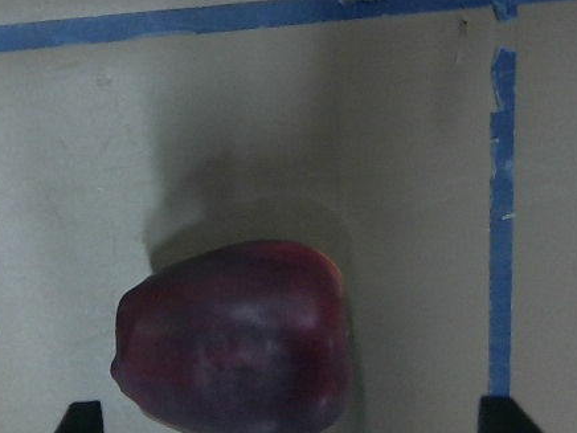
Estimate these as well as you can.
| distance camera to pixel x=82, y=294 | 0.26 m |
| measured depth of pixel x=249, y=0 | 0.23 m |
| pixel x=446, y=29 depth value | 0.24 m |
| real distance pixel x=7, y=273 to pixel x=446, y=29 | 0.20 m |
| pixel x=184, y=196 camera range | 0.25 m |
